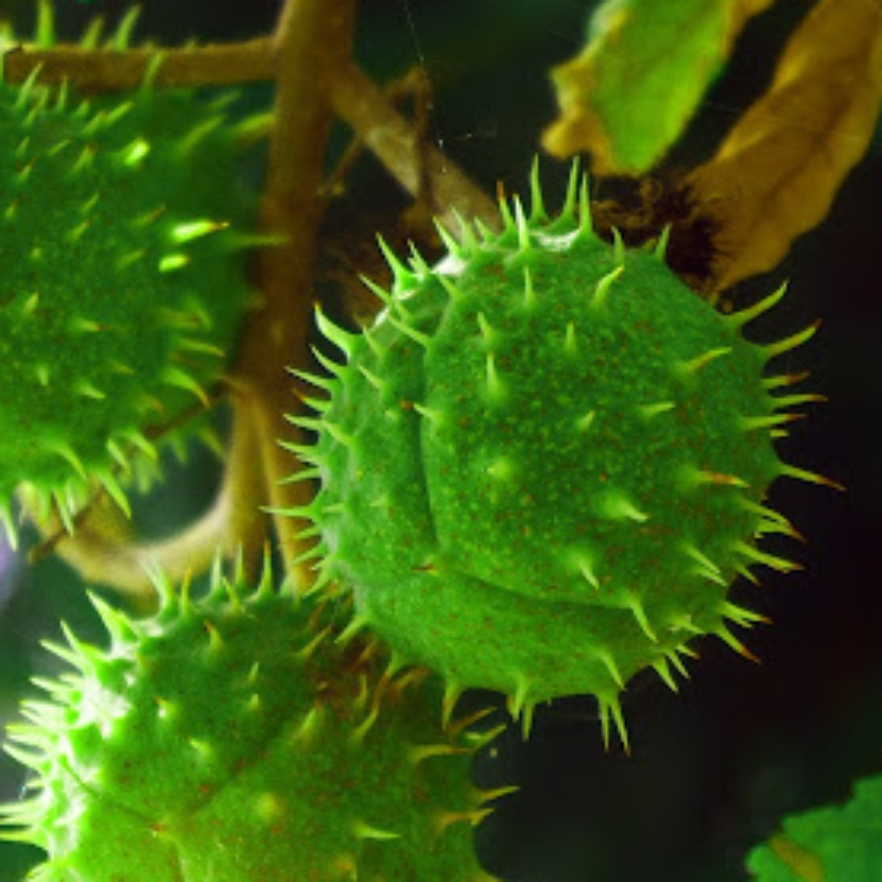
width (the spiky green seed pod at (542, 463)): 5.0 cm.
